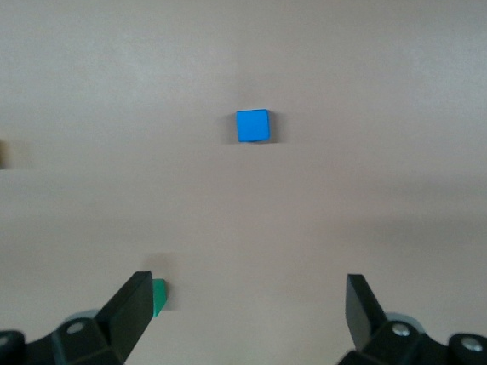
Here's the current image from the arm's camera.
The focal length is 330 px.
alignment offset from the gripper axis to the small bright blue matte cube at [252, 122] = Left 21mm / up 81mm.
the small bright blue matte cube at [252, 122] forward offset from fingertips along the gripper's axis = 372mm.
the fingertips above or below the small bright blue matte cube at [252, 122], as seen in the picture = Below.
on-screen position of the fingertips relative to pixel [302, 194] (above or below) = Below.
